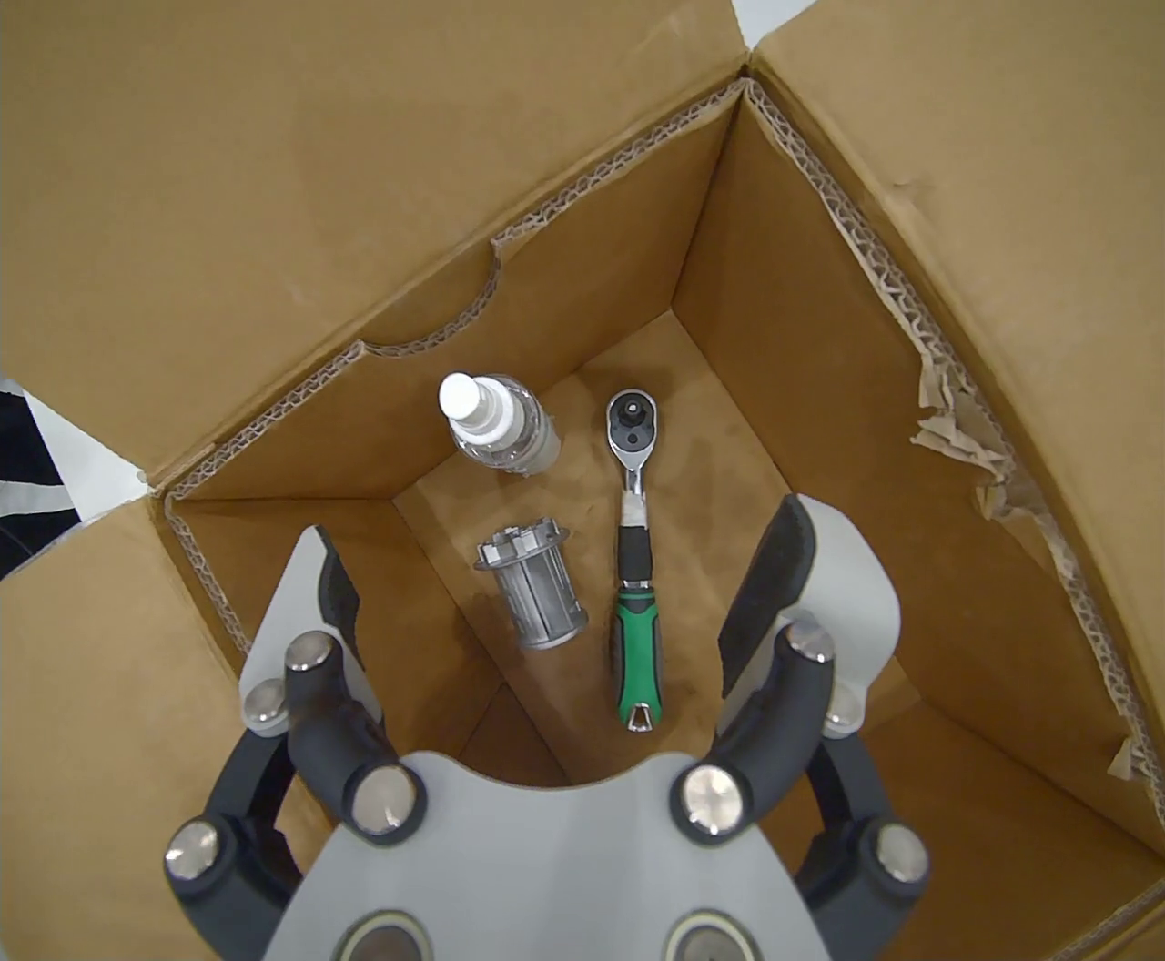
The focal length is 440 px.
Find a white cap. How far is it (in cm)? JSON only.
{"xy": [498, 428], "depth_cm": 16.8}
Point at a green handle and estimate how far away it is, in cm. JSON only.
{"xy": [632, 566], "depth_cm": 26.2}
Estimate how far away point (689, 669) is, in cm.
27.6
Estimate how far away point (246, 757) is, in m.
0.073
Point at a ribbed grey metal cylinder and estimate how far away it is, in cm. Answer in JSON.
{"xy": [536, 593], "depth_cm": 23.5}
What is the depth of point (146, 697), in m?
0.131
